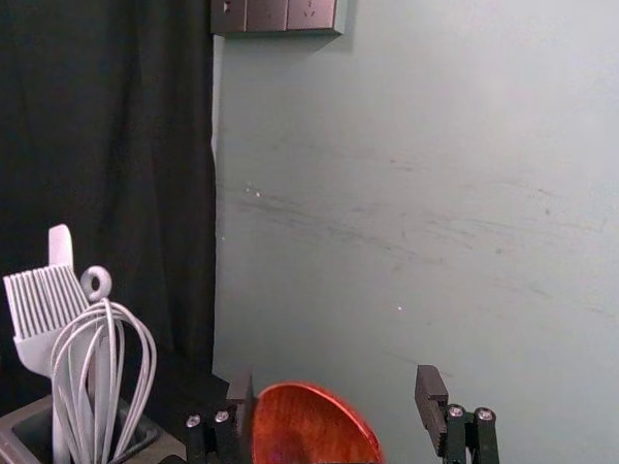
Not the pixel distance, the real one: how far is pixel (511, 459) from pixel (278, 202)? (in inches) Leave out the unit.
Answer: 23.2
Tell me the depth offset from pixel (462, 139) to pixel (278, 202). (in inches) Leave out the unit.
Answer: 7.7
How far does the camera sit from pixel (249, 312)? (in inches) Leave out the unit.
Answer: 35.0
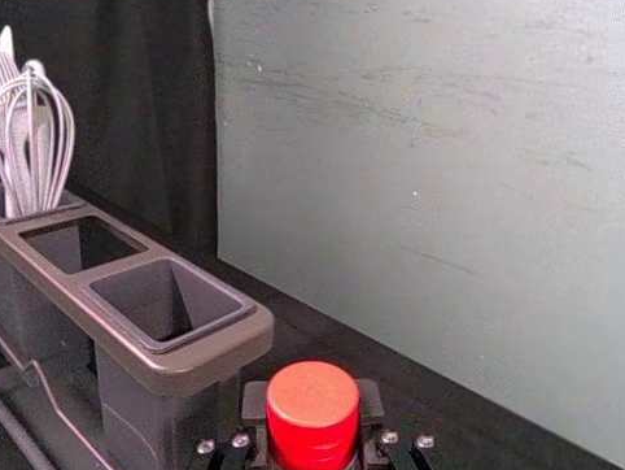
Not the pixel distance, the real one: how far is pixel (113, 318) from pixel (248, 338)? (in inches) Leave out the unit.
Answer: 2.2
Tell me the depth offset from pixel (113, 318) to pixel (71, 379). (in inches) Leave out the unit.
Answer: 7.1
How far does the camera sit from pixel (581, 312)? (in inches) Leave out the unit.
Answer: 26.1
